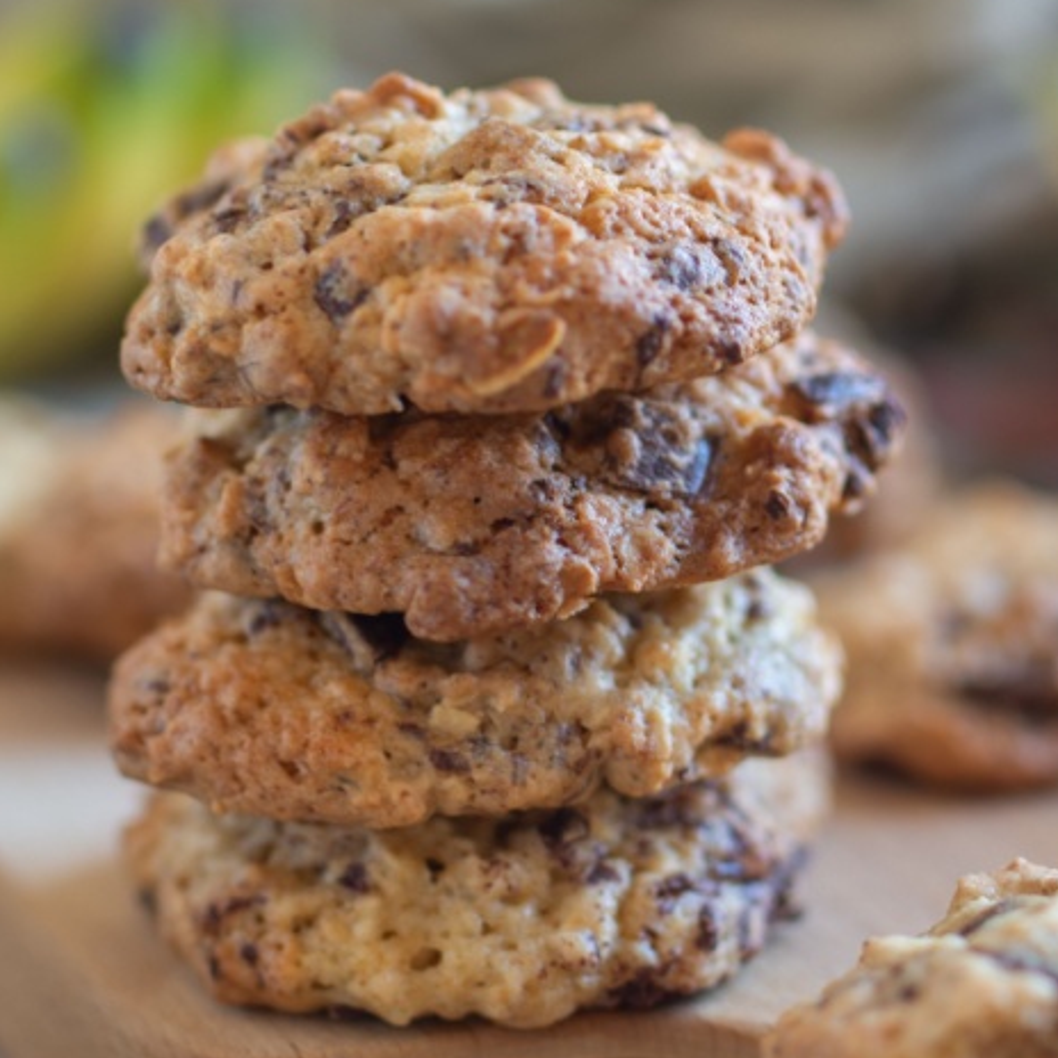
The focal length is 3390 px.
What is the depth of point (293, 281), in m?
0.309
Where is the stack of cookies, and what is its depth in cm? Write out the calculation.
Location: (489, 555)
Edges: (432, 1013), (546, 85)
Span in pixels = √((546 - 432)² + (1013 - 85)²) = 935 px
True span ≈ 8.9 cm
Depth = focal length × true span / span in pixels = 3390 × 8.9 / 935 = 32.3 cm
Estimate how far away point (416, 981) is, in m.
0.327
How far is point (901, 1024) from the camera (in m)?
0.291
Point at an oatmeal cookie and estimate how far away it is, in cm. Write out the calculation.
Location: (475, 256)
Edges: (142, 295), (842, 222)
Span in pixels = √((842 - 142)² + (295 - 222)²) = 704 px
True span ≈ 6.4 cm
Depth = focal length × true span / span in pixels = 3390 × 6.4 / 704 = 30.8 cm
